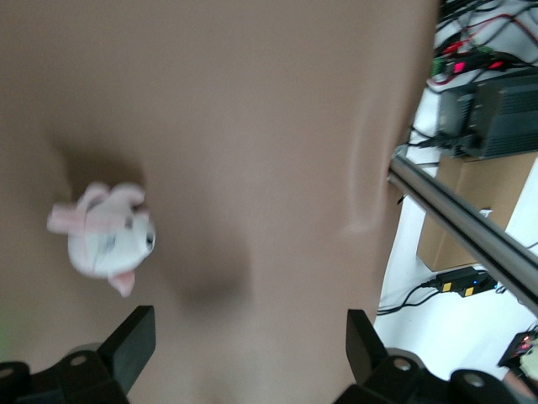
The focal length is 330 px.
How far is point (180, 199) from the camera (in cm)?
57.7
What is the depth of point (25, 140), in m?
0.477
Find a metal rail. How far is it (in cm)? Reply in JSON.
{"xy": [454, 227], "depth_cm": 49.4}
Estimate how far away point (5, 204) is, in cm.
52.4
